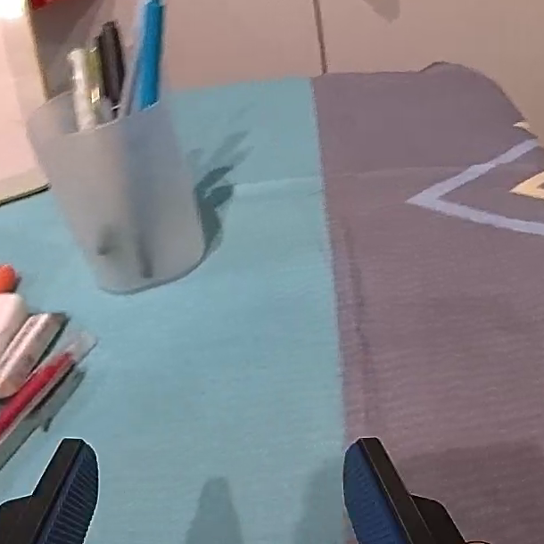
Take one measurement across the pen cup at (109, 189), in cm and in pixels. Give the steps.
Physical size ~ 6.5 cm
Edge pixels: (59, 206), (186, 165)
Size in the image = sqrt((186 - 59)**2 + (206 - 165)**2) = 133 px
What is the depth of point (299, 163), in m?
0.350
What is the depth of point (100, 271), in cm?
28.3
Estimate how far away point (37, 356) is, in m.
0.258
